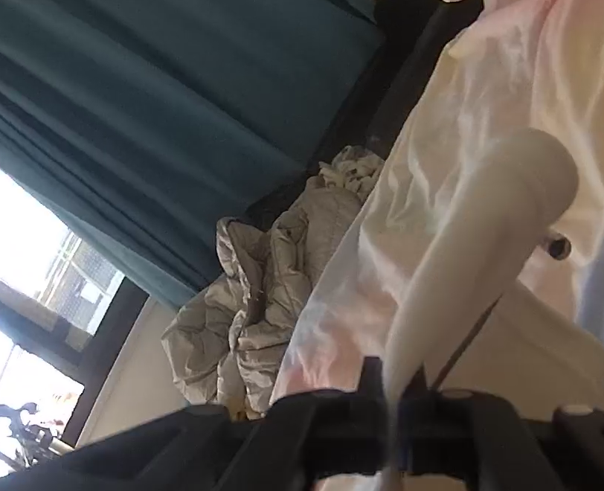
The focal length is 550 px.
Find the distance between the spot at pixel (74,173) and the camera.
5 ft.
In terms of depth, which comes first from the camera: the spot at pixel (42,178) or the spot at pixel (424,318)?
The spot at pixel (424,318).
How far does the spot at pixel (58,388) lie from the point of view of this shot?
6 ft.
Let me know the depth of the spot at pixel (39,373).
6 ft.
